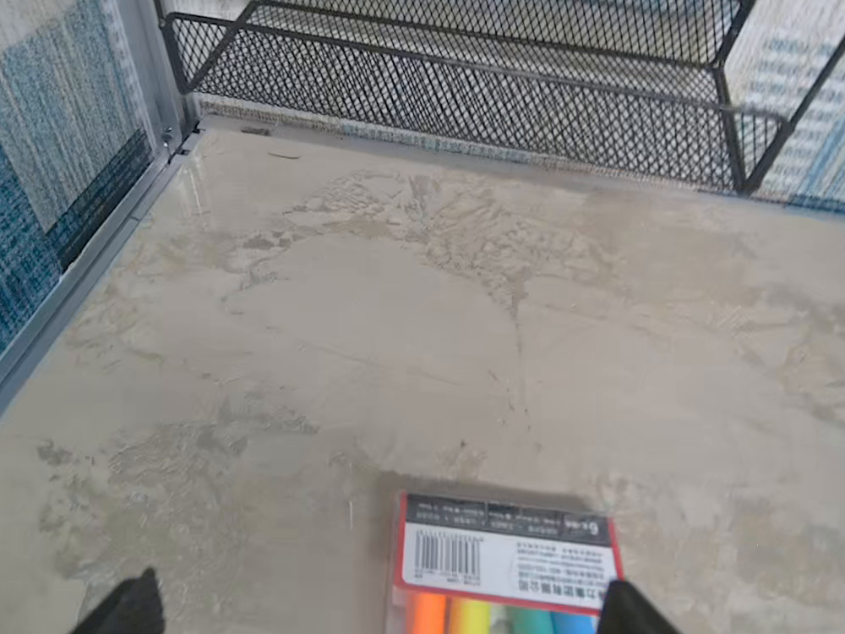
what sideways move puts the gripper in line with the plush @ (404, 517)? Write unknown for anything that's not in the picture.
unknown
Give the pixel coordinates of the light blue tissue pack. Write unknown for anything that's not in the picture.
unknown
Give a pixel on a marker pack, and its distance along the optical axis in m. Write unknown for anything that's not in the picture.
(509, 561), 0.230 metres
